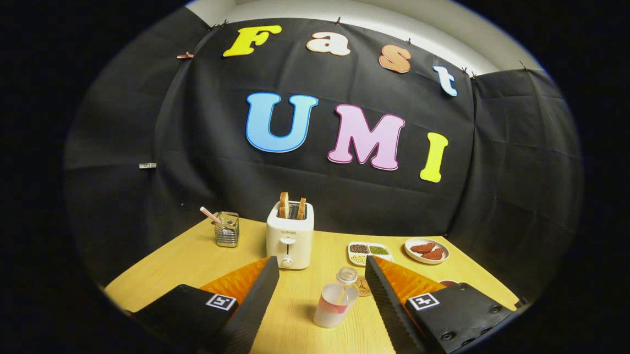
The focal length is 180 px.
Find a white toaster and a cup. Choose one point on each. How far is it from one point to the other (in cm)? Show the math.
White toaster: at (290, 232), depth ≈ 40.9 cm
Cup: at (332, 311), depth ≈ 22.1 cm
Difference across the image ≈ 14.2 cm
Depth difference = 40.9 − 22.1 = 18.8 cm
Total distance = √(difference across the image² + depth difference²) = √(14.2² + 18.8²) = 23.6 cm
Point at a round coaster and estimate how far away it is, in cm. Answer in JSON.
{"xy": [361, 284], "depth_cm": 41.2}
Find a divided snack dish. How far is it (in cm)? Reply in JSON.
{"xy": [361, 248], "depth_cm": 60.9}
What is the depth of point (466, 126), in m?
0.912
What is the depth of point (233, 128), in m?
0.697
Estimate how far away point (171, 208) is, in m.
0.672
